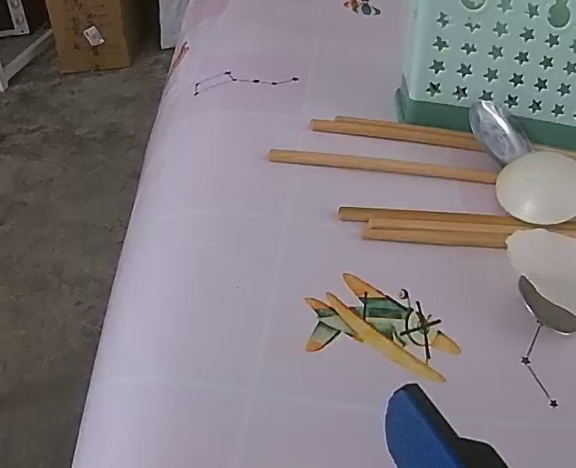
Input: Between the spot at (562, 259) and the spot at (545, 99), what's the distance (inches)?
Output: 4.6
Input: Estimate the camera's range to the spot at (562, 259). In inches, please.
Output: 9.8
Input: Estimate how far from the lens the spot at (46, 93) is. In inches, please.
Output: 50.9
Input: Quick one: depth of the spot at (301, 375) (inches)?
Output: 7.8
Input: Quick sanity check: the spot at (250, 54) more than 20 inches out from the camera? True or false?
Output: false
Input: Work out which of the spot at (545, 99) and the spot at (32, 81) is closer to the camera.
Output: spot at (545, 99)
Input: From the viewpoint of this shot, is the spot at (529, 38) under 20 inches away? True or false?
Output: true
